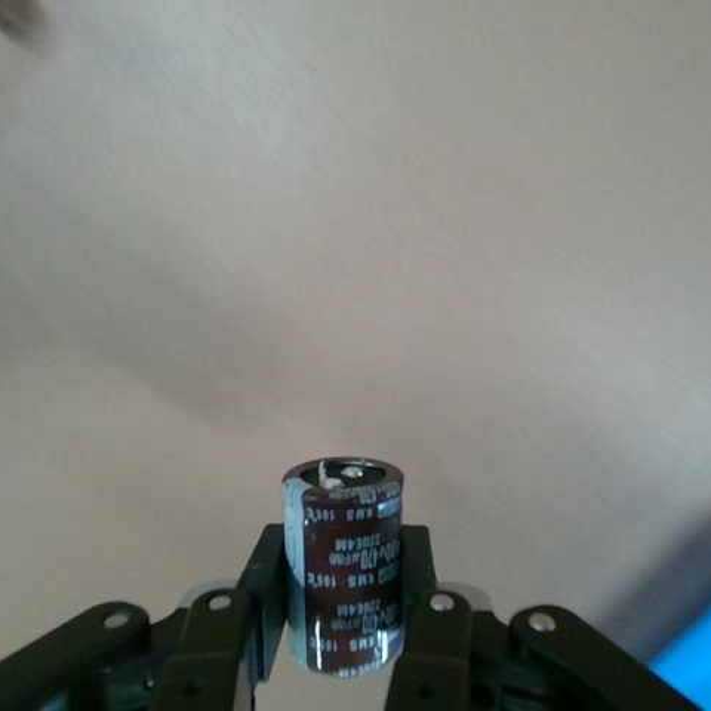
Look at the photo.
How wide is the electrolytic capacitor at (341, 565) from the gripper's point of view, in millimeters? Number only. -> 27
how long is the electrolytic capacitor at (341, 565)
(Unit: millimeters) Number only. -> 52
